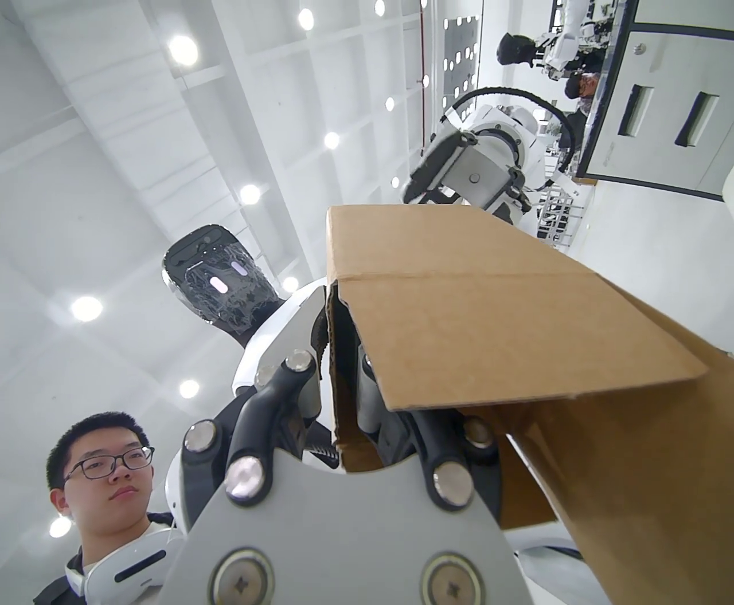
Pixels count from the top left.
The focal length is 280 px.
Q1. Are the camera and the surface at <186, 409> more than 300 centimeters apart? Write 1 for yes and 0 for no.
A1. 1

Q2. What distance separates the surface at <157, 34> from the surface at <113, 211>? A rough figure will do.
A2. About 195 centimeters.

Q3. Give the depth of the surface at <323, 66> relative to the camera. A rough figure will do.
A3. About 420 centimeters.

